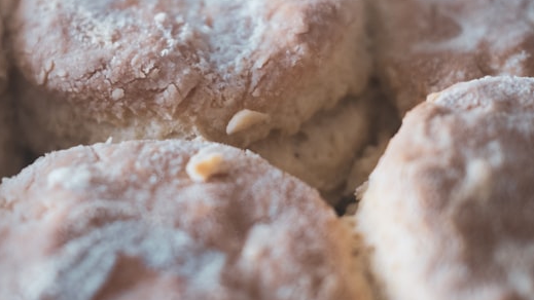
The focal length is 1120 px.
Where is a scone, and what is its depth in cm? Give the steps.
Location: (196, 37)
Opposite edges: (16, 9), (368, 62)
Size in pixels = sqrt((368 - 16)^2 + (62 - 9)^2) = 356 px
Real size: about 6.5 cm
Distance from the camera = focal length * real size / size in pixels = 1120 * 6.5 / 356 = 20.4 cm
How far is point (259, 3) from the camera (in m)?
0.21
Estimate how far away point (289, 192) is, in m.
0.18
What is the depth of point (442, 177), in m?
0.17
